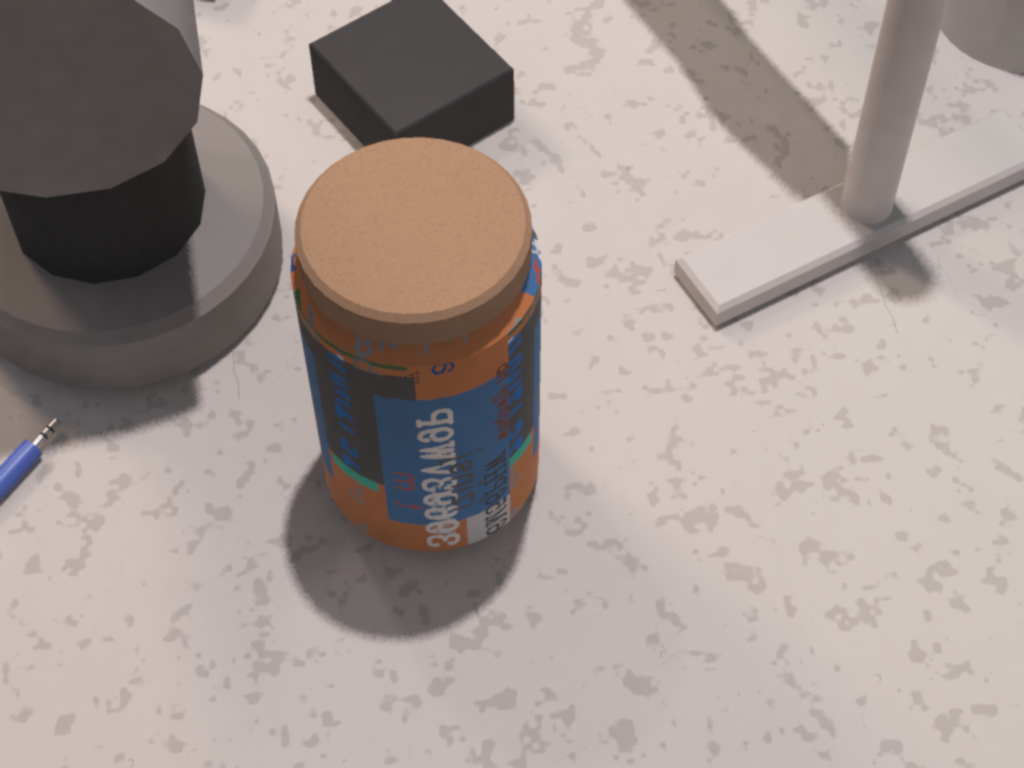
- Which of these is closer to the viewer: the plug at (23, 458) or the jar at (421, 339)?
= jar
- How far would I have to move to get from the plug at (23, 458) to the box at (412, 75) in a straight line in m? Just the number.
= 0.217
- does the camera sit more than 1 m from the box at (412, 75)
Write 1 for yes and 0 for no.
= 0
